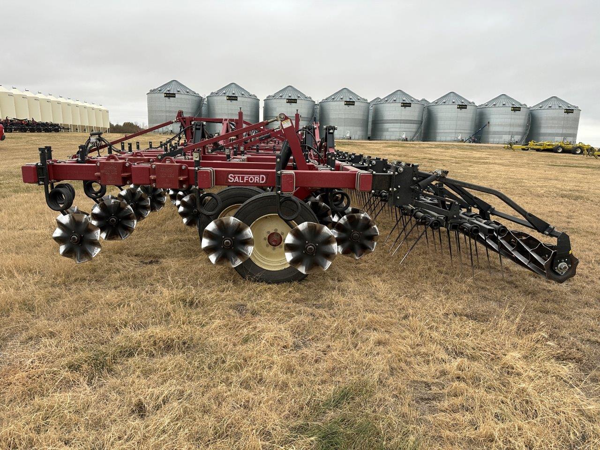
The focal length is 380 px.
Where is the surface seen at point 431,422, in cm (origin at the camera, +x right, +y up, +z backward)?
(65, -97, -186)

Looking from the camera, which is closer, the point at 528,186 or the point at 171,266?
the point at 171,266

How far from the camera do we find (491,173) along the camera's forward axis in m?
14.8

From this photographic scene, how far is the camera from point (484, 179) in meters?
12.8

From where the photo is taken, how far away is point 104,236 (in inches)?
167

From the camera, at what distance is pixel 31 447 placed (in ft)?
5.37

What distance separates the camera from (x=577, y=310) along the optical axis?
3.18 meters

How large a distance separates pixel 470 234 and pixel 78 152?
5310 mm

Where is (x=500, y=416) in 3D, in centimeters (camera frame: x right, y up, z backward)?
(102, -98, -192)

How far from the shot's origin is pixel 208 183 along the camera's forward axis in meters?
3.42

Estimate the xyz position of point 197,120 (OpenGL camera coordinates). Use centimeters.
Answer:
(-219, 223, -802)

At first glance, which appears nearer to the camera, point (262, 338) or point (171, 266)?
point (262, 338)

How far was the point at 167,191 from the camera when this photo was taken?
7.35 meters

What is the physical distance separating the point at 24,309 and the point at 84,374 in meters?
1.12

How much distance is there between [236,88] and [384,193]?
36154mm

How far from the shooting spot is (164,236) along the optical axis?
4.93 m

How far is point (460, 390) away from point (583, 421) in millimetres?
578

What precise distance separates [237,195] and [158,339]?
201 cm

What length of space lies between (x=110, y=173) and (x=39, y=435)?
8.10ft

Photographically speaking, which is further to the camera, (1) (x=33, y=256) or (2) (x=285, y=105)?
(2) (x=285, y=105)

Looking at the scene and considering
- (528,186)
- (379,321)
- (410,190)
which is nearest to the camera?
(379,321)

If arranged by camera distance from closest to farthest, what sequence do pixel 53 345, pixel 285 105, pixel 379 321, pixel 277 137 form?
pixel 53 345 < pixel 379 321 < pixel 277 137 < pixel 285 105

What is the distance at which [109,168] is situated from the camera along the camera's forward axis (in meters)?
3.57
